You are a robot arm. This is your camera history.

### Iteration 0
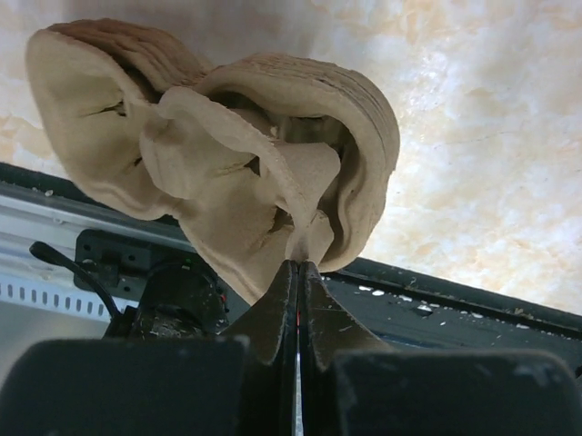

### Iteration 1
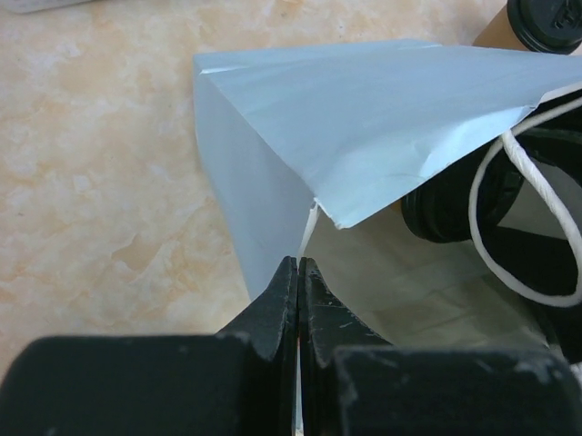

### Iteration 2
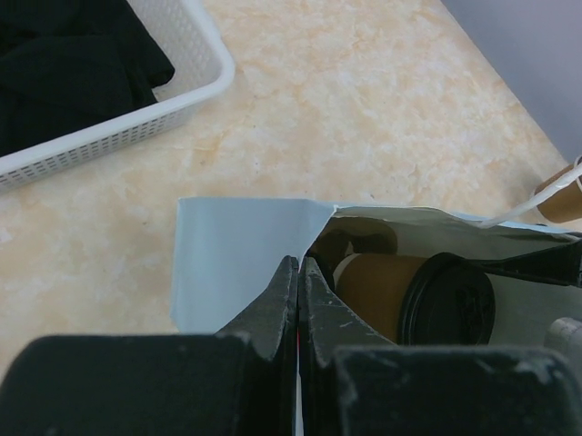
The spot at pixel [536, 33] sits 677 millimeters from the camera.
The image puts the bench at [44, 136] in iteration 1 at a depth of 353 millimeters.
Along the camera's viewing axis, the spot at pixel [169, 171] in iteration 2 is 463 millimeters out.
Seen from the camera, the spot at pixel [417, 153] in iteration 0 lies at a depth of 331 millimeters.
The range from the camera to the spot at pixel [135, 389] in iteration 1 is 31 millimeters.
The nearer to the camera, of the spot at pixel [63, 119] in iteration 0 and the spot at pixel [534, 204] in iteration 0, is the spot at pixel [63, 119] in iteration 0.
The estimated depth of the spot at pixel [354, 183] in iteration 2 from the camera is 527 millimeters.
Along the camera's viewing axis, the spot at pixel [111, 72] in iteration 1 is 376 millimeters out.
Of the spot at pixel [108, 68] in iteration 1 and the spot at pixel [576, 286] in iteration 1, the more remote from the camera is the spot at pixel [108, 68] in iteration 1.
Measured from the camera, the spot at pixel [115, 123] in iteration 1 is 369 millimeters away.
